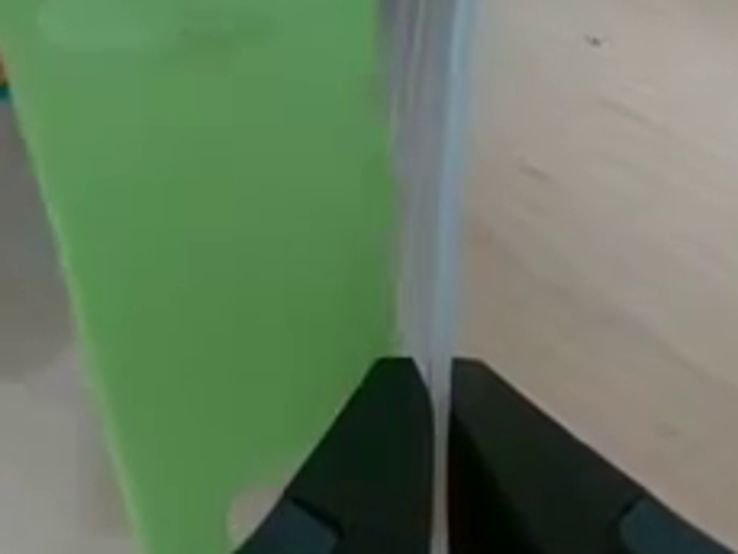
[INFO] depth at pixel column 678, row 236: 17.0 cm.
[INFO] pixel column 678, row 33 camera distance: 17.0 cm.
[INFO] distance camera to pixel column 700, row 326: 17.0 cm.
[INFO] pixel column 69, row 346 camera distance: 17.6 cm.
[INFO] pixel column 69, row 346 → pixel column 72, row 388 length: 0.7 cm.
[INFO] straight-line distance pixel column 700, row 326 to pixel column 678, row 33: 4.7 cm.
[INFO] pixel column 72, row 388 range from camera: 17.6 cm.
